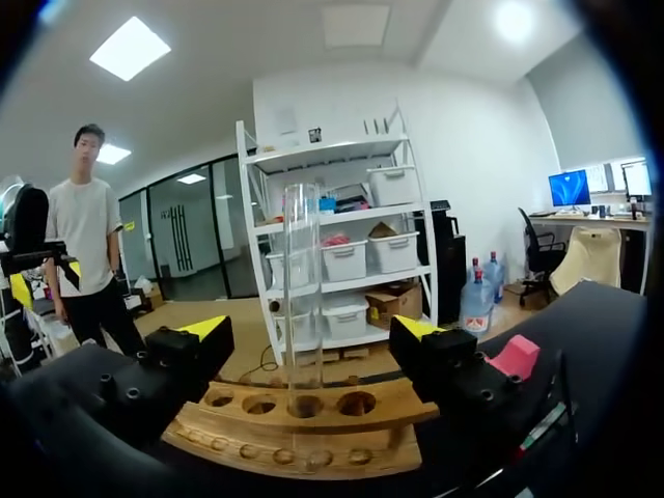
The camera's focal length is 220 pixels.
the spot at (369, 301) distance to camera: 1.46 m
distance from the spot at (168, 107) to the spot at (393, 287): 3.10 m
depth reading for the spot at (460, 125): 1.60 m
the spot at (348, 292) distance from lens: 1.63 m
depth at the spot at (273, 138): 1.79 m
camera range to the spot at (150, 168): 3.21 m
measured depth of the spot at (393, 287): 1.47 m
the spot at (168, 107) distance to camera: 1.83 m
